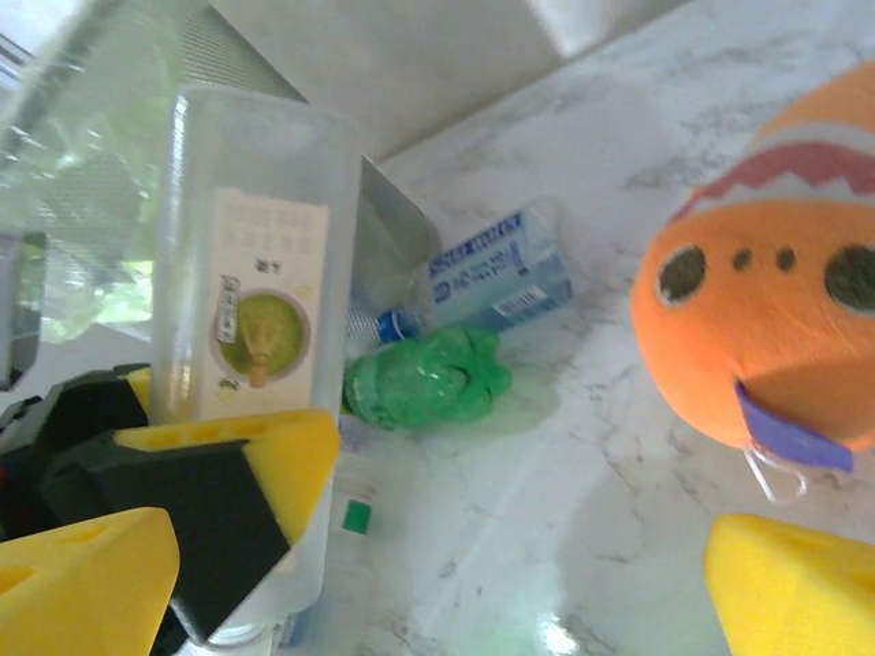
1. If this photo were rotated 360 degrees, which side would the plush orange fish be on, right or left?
right
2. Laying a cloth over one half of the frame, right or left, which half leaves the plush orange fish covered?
right
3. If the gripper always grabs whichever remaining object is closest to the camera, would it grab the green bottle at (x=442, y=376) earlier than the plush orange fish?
no
